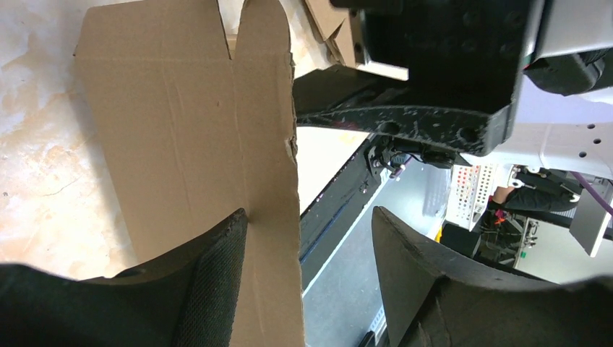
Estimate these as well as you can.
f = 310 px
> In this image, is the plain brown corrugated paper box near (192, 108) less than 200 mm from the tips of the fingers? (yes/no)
Yes.
